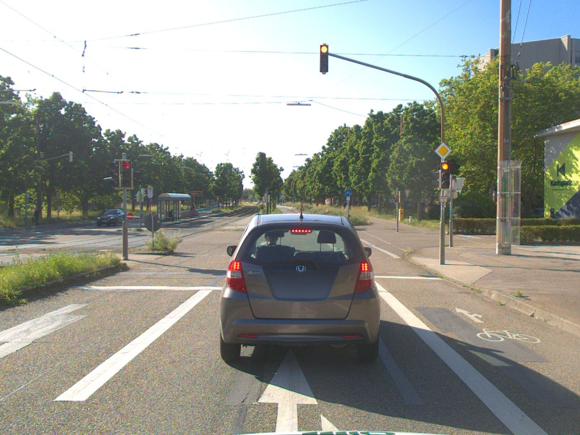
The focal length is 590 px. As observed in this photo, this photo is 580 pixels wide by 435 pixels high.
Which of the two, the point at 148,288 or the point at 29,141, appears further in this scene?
the point at 29,141

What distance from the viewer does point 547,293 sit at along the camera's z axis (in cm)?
1099

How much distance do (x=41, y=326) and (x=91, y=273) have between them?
226 inches

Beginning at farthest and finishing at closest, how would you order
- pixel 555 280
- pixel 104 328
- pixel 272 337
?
pixel 555 280 > pixel 104 328 > pixel 272 337

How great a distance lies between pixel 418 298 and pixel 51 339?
658cm

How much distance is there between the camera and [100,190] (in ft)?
260

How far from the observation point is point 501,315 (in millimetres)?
9287

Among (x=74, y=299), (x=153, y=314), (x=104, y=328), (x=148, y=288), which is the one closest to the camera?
(x=104, y=328)

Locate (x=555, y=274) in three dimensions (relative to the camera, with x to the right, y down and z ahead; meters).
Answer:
(6.83, 1.39, 14.74)

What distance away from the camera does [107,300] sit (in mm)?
10484

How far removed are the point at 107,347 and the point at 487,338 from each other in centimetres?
468

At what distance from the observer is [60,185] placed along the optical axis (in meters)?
66.5

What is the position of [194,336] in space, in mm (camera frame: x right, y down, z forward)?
(-1200, 1428, 7441)

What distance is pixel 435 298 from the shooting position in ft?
36.3

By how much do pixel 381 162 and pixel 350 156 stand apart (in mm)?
13815

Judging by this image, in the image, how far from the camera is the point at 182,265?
17517 mm

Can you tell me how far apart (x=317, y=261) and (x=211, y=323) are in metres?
2.13

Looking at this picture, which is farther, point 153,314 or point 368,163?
point 368,163

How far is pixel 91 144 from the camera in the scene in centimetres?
8013

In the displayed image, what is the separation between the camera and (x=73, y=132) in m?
66.5

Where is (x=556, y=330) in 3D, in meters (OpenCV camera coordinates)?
(3.75, 1.51, 8.07)

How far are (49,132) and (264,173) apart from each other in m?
29.0

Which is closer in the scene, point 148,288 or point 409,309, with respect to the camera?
point 409,309
